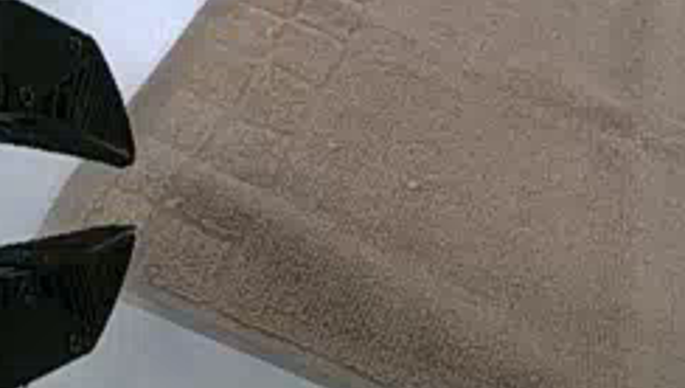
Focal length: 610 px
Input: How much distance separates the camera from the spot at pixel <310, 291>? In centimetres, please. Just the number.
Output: 23.2
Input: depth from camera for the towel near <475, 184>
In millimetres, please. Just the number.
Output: 269
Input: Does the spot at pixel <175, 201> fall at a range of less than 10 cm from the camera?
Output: No
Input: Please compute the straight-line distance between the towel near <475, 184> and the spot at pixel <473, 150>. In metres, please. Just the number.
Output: 0.018
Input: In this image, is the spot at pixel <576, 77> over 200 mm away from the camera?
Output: Yes
